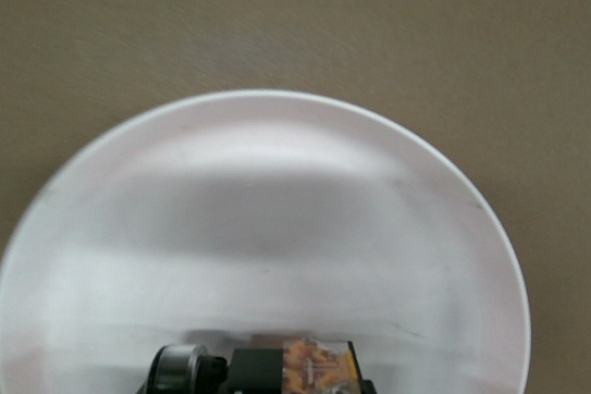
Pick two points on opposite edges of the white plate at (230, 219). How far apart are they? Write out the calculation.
Actual size ≈ 17.1 cm
Opposite edges: (0, 272), (520, 273)
Size in the image = sqrt((520 - 0)^2 + (273 - 272)^2) = 520 px
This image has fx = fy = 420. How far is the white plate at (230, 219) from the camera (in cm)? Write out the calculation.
Distance = focal length * actual size / size in the image = 420 * 17.1 / 520 = 13.8 cm
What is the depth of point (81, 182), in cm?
13.7
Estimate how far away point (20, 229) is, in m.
0.135
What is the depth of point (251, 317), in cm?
15.4
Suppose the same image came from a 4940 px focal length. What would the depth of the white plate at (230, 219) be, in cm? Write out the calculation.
Distance = focal length * actual size / size in the image = 4940 * 17.1 / 520 = 162.4 cm
